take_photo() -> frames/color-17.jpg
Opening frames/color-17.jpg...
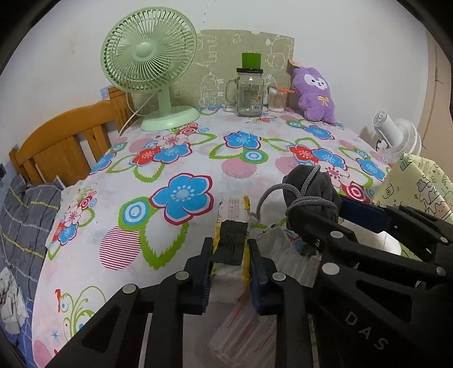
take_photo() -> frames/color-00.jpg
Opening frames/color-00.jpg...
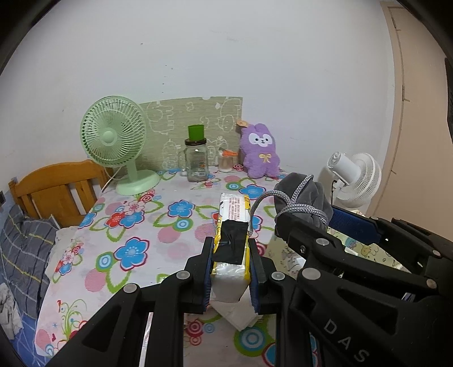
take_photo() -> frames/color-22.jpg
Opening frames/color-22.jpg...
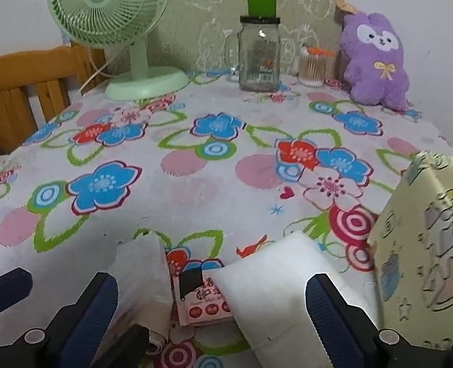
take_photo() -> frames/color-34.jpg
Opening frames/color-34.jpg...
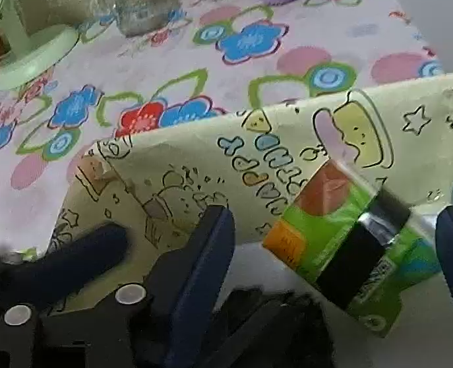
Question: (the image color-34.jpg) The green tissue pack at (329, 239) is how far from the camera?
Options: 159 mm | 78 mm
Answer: 159 mm

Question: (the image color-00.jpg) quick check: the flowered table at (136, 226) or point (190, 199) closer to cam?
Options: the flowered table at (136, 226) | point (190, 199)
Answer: the flowered table at (136, 226)

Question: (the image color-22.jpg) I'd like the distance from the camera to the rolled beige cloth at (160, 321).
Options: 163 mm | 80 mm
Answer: 163 mm

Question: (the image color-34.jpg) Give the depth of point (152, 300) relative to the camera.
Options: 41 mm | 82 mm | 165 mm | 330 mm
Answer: 82 mm

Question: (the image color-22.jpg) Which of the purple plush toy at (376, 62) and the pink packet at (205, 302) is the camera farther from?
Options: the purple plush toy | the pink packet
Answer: the purple plush toy

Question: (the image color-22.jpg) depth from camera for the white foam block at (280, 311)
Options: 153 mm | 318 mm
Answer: 153 mm

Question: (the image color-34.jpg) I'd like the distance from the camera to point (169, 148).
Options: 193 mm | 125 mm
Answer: 193 mm

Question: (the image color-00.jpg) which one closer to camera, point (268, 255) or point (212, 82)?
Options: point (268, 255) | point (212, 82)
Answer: point (268, 255)

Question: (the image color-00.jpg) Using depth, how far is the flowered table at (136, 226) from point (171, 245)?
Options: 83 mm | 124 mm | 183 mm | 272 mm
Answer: 124 mm

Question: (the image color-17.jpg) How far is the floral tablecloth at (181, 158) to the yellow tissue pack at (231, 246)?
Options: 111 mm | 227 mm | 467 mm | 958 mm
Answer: 227 mm

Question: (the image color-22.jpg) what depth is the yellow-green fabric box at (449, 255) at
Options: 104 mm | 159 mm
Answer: 104 mm

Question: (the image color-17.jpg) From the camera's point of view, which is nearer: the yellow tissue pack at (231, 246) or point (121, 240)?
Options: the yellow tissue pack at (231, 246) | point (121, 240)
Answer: the yellow tissue pack at (231, 246)

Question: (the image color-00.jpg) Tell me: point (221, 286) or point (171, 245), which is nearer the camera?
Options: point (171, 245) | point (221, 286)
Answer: point (221, 286)

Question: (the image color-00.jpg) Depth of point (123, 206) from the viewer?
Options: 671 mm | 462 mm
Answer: 462 mm

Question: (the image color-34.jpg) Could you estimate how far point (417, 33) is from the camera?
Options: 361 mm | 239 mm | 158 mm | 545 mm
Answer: 361 mm

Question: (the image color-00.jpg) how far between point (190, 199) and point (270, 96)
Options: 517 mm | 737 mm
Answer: 517 mm

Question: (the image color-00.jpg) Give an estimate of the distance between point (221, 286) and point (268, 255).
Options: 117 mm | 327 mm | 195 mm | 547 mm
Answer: 195 mm

